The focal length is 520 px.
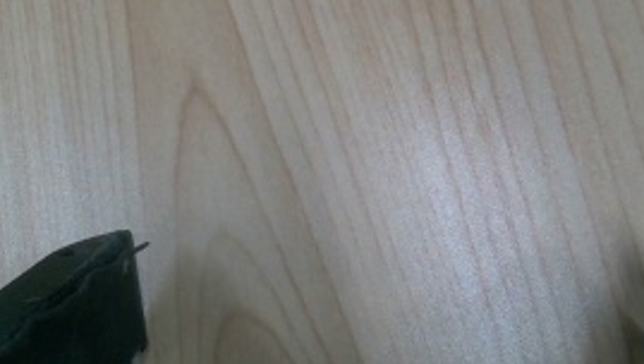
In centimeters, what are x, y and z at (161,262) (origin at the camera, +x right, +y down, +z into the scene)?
(-3.0, 1.5, 10.0)

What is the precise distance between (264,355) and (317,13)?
0.230 feet

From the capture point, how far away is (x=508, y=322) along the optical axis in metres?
0.093

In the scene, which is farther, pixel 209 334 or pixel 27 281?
pixel 209 334

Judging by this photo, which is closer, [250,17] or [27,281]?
[27,281]

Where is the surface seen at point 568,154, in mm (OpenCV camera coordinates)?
(49, -5, 101)

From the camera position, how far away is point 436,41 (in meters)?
0.109

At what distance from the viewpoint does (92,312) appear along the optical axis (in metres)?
0.070

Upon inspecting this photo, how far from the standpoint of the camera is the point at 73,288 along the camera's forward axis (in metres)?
0.067

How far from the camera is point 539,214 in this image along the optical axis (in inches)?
3.88

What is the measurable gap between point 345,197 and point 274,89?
0.088ft

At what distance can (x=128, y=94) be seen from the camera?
0.358 feet

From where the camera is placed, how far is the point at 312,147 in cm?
10.4

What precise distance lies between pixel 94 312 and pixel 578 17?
107 millimetres

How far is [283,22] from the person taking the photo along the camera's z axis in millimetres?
112

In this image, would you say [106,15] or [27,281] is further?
[106,15]

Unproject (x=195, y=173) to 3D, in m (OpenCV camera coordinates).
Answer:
(-0.025, -0.001, 0.104)

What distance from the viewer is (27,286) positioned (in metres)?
0.066

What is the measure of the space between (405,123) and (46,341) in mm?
72

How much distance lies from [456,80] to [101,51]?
7.3cm
